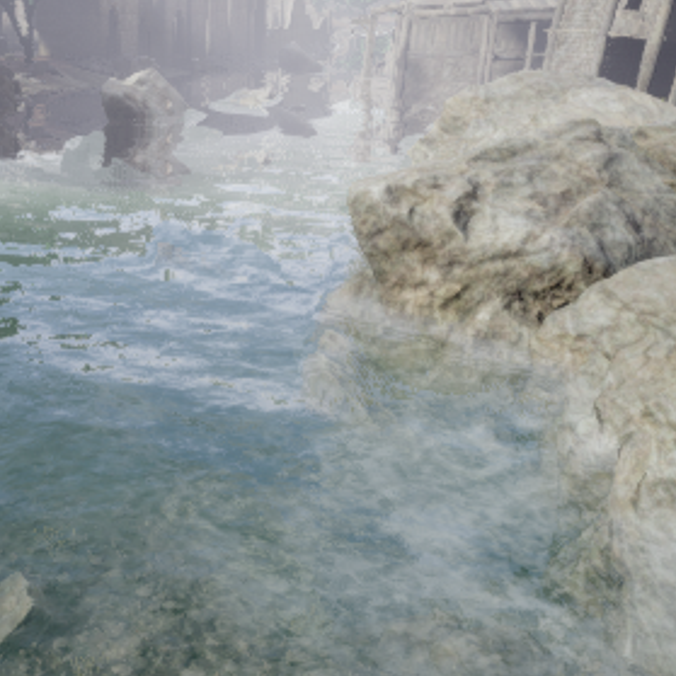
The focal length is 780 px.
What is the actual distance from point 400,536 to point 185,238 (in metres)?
9.66

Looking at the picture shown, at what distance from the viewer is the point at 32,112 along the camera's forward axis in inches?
1568

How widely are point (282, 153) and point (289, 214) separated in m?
12.2

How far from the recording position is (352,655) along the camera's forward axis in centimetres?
723

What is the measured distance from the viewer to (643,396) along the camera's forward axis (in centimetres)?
923

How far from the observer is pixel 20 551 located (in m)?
7.57

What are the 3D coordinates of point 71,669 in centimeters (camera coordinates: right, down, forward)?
(-225, 279, 623)

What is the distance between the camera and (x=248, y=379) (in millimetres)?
13047

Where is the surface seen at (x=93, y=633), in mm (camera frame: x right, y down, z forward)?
(-2194, 2640, 6648)

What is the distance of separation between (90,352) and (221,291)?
4469 millimetres

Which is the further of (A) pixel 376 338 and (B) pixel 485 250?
(A) pixel 376 338

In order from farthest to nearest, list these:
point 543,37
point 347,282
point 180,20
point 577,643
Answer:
1. point 180,20
2. point 543,37
3. point 347,282
4. point 577,643

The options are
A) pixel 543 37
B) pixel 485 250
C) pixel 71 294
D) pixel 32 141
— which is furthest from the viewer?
pixel 543 37

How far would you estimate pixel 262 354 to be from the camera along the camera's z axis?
14092 mm

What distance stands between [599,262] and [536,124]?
37.9 ft

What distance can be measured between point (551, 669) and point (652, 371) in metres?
3.85

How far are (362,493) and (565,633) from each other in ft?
9.60

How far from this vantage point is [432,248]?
39.4ft

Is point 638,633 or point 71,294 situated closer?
point 638,633

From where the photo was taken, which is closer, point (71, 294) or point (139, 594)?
point (139, 594)

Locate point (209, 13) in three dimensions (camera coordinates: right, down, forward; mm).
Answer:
(-12958, -32139, 75356)

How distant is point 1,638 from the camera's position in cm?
639

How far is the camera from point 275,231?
23054 millimetres
